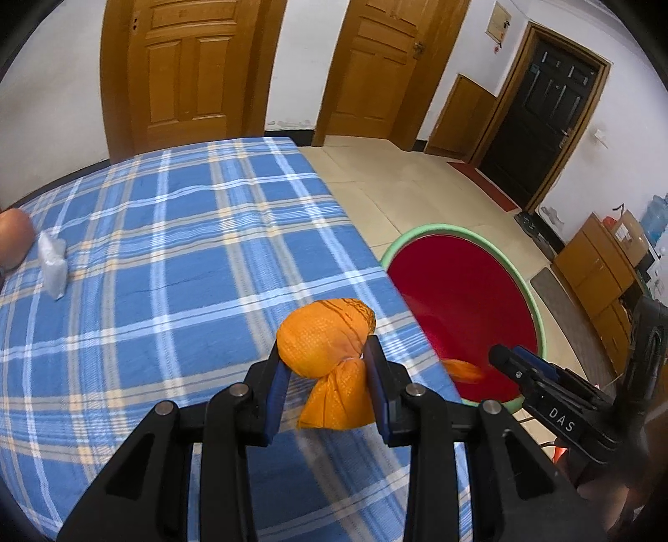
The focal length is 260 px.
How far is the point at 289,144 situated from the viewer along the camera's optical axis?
1.098 ft

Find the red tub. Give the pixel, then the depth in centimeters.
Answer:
(518, 275), 28.6 centimeters

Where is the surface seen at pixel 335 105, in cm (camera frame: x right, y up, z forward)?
(3.3, 126.3, 159.8)

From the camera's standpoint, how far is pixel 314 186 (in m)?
0.274

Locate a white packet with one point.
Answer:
(52,263)

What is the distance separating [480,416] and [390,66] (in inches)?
86.57

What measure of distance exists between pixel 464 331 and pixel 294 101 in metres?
1.508

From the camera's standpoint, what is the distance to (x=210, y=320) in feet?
0.517

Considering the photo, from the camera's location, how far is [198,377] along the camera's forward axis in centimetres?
13.3

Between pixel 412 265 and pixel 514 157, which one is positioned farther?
pixel 514 157

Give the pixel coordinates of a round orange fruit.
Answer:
[13, 242]

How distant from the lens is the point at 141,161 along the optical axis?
0.831 feet

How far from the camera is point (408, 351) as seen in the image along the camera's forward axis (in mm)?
176

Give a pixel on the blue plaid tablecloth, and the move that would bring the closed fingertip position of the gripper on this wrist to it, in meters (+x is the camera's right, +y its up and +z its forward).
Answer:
(175, 267), offset (-0.121, 0.041, 0.044)

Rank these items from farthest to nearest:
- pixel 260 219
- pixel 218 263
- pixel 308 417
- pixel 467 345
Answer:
1. pixel 467 345
2. pixel 260 219
3. pixel 218 263
4. pixel 308 417

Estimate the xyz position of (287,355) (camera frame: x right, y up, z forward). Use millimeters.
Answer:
(-18, -32, 99)

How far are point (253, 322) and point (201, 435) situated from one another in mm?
106

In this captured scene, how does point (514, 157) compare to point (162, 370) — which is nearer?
point (162, 370)

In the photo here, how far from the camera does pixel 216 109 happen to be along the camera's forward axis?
1248 millimetres

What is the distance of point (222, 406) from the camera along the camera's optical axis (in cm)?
6.6

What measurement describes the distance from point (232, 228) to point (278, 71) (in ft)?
4.595
